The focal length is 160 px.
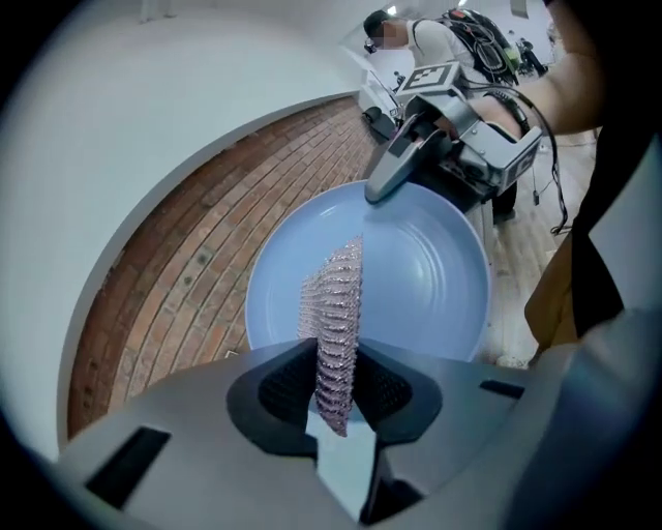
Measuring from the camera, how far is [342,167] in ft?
3.41

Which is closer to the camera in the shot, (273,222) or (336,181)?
(273,222)

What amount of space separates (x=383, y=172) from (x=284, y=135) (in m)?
0.91

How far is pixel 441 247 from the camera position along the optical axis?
0.422 feet

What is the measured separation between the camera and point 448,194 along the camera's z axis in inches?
5.60

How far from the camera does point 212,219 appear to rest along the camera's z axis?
1.544ft

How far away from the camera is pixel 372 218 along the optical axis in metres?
0.18

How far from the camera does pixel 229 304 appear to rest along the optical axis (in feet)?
1.58

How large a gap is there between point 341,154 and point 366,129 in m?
0.91

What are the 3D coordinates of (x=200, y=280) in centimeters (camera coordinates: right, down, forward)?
(-43.1, 5.5, 42.8)

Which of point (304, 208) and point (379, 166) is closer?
point (379, 166)

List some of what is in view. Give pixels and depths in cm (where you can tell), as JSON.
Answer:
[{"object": "plate", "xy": [435, 278], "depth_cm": 12.6}, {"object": "scrubber", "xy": [336, 321]}]

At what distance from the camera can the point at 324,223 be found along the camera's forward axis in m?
0.20

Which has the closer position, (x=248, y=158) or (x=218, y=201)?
(x=218, y=201)

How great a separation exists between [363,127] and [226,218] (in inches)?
72.33

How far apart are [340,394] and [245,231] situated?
61.4 centimetres

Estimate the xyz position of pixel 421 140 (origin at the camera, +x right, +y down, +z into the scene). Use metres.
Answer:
(0.088, -0.120, 0.116)

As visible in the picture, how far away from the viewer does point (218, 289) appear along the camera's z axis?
467 millimetres
